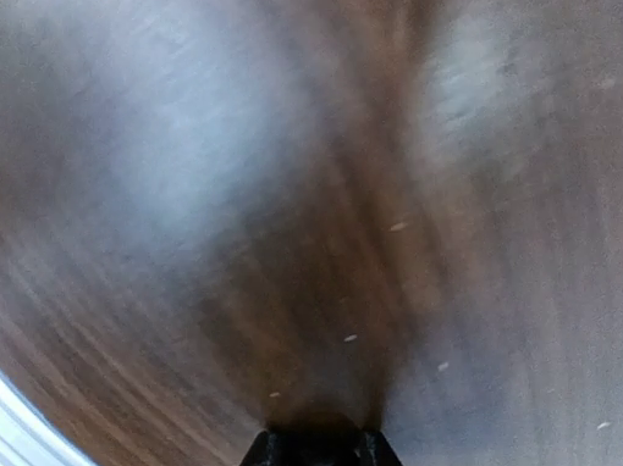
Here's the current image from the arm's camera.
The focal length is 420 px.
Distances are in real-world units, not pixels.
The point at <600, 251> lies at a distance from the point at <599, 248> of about 0.1 cm.
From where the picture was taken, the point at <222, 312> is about 7.5 cm away.
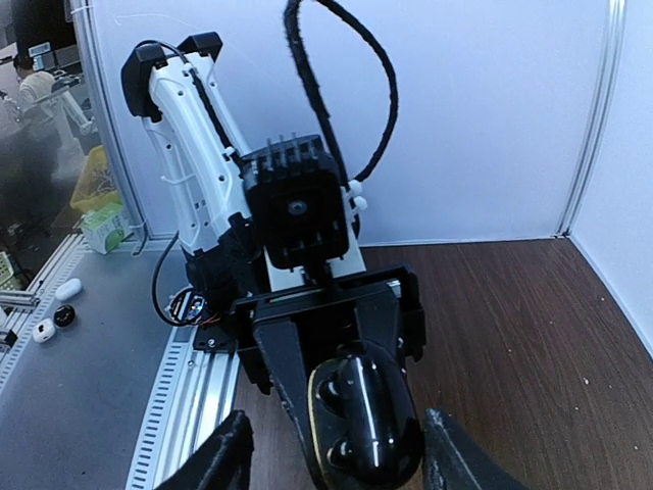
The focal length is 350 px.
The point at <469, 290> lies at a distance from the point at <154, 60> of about 57.7 cm.
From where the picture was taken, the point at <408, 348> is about 18.3 cm away.
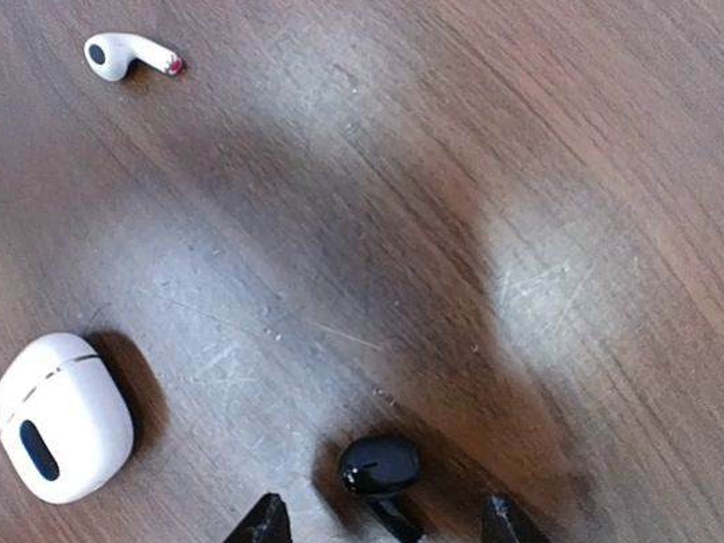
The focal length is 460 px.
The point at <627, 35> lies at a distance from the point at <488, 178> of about 5.3 cm.
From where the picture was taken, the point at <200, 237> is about 11.2 cm away.
